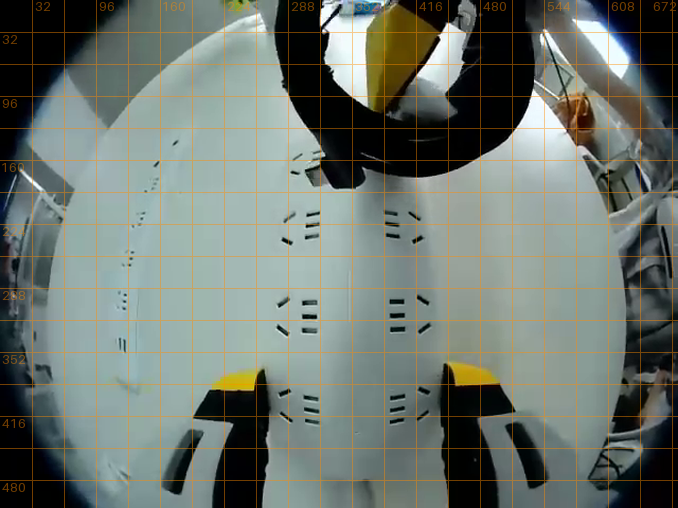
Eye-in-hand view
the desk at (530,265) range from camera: 13 cm
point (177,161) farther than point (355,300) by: 6 cm
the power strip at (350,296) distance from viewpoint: 11 cm
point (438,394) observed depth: 9 cm
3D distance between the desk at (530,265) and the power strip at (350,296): 14 cm
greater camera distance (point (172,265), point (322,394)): point (172,265)
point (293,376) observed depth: 10 cm
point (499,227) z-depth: 14 cm
